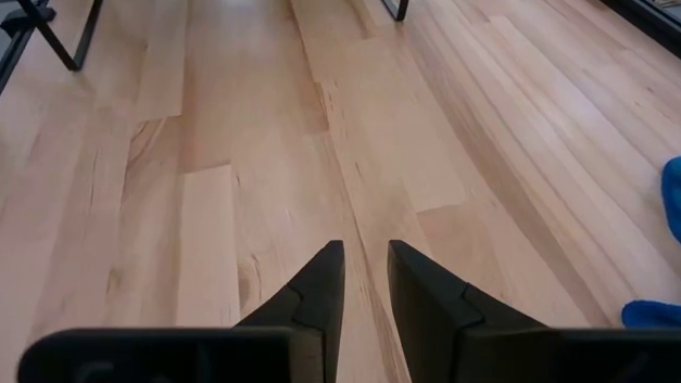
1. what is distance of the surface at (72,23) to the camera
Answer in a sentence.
The distance between the lens and the surface at (72,23) is 468 millimetres.
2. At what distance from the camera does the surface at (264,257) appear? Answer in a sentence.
The surface at (264,257) has a depth from the camera of 257 millimetres.
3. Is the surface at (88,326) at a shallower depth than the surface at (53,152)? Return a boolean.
True
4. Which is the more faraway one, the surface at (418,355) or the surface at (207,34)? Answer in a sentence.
Between the surface at (207,34) and the surface at (418,355), the one that lies farther from the camera is the surface at (207,34).
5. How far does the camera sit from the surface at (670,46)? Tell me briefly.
The camera depth at the surface at (670,46) is 398 millimetres.
